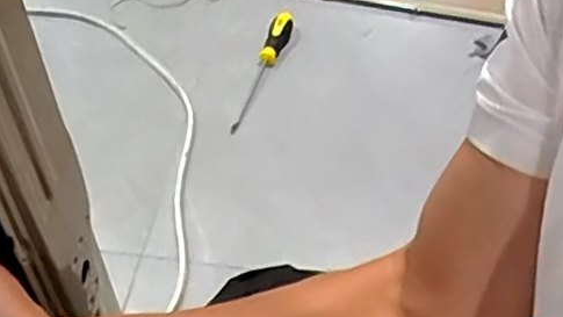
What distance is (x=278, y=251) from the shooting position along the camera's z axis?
91.6 cm

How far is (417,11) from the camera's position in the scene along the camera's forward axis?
116.7 centimetres

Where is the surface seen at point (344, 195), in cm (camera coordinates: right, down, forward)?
(8.3, 4.9, 96.9)

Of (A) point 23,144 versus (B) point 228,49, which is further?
(B) point 228,49

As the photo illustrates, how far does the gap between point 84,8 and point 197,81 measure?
0.264 m

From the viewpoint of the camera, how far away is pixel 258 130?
1013mm

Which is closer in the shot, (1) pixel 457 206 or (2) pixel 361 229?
(1) pixel 457 206

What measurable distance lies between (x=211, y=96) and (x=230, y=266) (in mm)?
276

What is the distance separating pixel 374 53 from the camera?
1.110m

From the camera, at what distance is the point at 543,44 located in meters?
0.308

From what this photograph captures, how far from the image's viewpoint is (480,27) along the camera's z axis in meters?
1.118

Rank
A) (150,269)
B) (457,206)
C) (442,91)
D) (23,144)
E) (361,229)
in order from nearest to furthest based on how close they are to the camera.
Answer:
(457,206) < (23,144) < (150,269) < (361,229) < (442,91)

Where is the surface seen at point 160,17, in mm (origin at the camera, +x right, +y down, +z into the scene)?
(-195, -227, 1174)

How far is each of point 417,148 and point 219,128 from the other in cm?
27.5

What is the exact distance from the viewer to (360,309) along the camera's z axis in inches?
15.37

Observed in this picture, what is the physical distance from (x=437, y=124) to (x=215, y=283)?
0.394m

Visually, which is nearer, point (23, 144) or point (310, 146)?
point (23, 144)

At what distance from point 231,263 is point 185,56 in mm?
368

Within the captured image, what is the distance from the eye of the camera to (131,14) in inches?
46.51

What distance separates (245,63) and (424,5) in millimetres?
318

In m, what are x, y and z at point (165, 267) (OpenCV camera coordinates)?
(-0.139, 0.131, 0.870)

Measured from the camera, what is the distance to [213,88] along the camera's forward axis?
3.475 feet

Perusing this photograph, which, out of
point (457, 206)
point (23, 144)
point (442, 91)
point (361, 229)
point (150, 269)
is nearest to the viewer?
point (457, 206)
